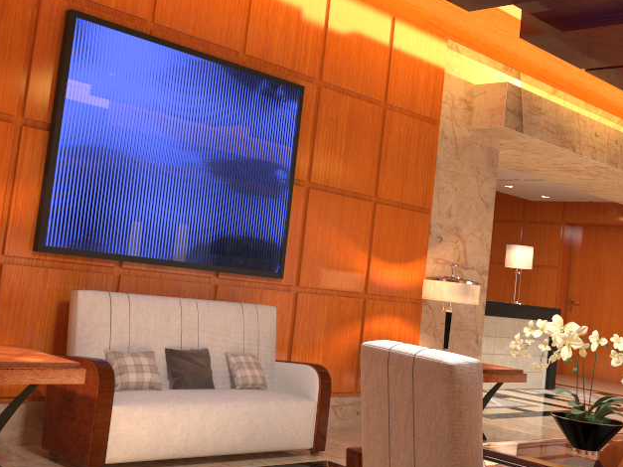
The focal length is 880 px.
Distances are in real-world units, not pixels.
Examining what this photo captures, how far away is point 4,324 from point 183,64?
79.4 inches

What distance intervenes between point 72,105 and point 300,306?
2.43 m

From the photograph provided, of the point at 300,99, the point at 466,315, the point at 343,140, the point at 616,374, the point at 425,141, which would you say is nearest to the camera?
the point at 300,99

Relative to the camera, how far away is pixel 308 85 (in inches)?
263

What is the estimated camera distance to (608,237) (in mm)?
15545

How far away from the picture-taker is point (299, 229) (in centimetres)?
668

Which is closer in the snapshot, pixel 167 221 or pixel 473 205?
pixel 167 221

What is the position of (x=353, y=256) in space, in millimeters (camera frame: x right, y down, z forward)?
(336, 186, 7135)

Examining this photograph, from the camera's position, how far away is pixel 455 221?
8211mm

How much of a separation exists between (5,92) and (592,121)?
6.43 metres

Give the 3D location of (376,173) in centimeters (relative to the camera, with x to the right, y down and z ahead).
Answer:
(54, -50, 733)

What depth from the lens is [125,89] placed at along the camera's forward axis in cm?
546

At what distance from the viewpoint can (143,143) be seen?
5572mm

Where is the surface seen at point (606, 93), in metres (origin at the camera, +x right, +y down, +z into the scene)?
(3.43, -1.63, 10.24)

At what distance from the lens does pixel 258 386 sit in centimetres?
576

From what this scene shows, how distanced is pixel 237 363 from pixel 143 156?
4.80 feet

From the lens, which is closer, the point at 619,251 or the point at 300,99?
the point at 300,99

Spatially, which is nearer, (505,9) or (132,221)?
(132,221)

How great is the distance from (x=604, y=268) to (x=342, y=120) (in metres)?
9.97

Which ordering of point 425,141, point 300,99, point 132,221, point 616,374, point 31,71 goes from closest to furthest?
point 31,71
point 132,221
point 300,99
point 425,141
point 616,374

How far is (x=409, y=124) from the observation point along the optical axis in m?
7.59

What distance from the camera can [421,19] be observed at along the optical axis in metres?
7.70

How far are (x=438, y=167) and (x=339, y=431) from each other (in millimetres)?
2555
